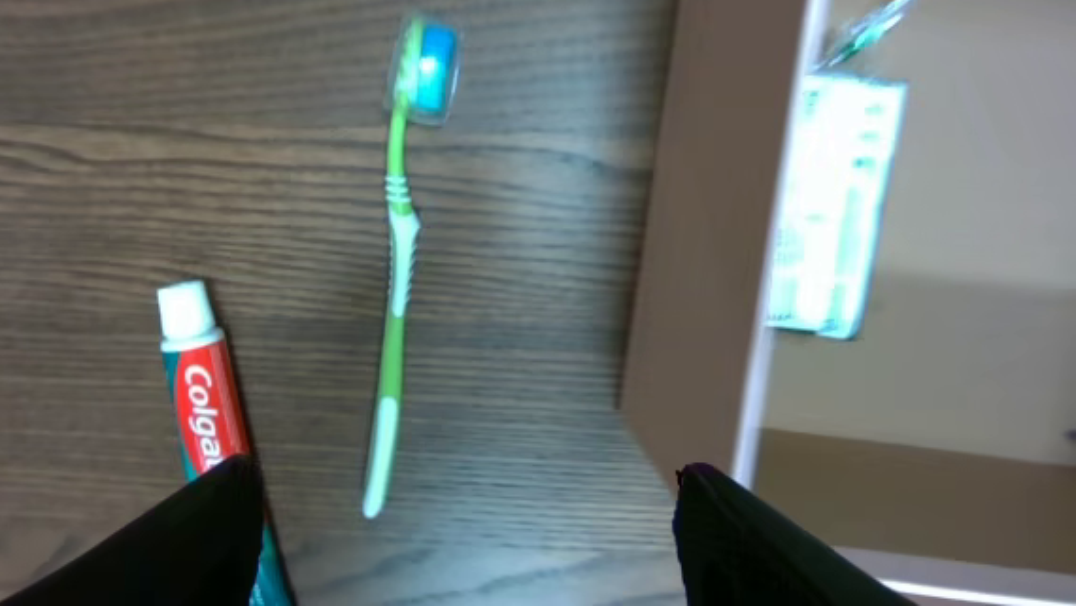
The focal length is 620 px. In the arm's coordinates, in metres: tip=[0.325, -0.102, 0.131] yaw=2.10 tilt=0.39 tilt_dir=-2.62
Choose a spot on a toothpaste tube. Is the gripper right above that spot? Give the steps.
Toothpaste tube: at (214, 433)
Going straight down, the gripper lands at: (470, 330)
Error right in the picture ≈ -0.093 m
Error up in the picture ≈ -0.037 m
Picture right, in the arm's axes = (cos(yaw), sin(yaw)) = (cos(2.10), sin(2.10)) = (-0.505, 0.863)
Picture up, in the arm's axes = (-sin(yaw), cos(yaw)) = (-0.863, -0.505)
Move = error right × picture right + error up × picture up = -0.093 × (-0.505, 0.863) + (-0.037) × (-0.863, -0.505) = (0.079, -0.062) m
Target = tip + move = (0.325, -0.102) + (0.079, -0.062) = (0.404, -0.164) m
Distance to move = √(0.079² + (-0.062)²) = 0.100 m
Lined up (within 0.02 m)? 0.100 ≥ 0.02, so no
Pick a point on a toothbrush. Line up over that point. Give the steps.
Toothbrush: at (427, 67)
Going straight down, the gripper lands at: (470, 330)
Error right in the picture ≈ -0.016 m
Error up in the picture ≈ 0.095 m
Picture right, in the arm's axes = (cos(yaw), sin(yaw)) = (cos(2.10), sin(2.10)) = (-0.505, 0.863)
Picture up, in the arm's axes = (-sin(yaw), cos(yaw)) = (-0.863, -0.505)
Move = error right × picture right + error up × picture up = -0.016 × (-0.505, 0.863) + 0.095 × (-0.863, -0.505) = (-0.074, -0.062) m
Target = tip + move = (0.325, -0.102) + (-0.074, -0.062) = (0.251, -0.164) m
Distance to move = √((-0.074)² + (-0.062)²) = 0.097 m
Lined up before moving (within 0.02 m)? 0.097 ≥ 0.02, so no
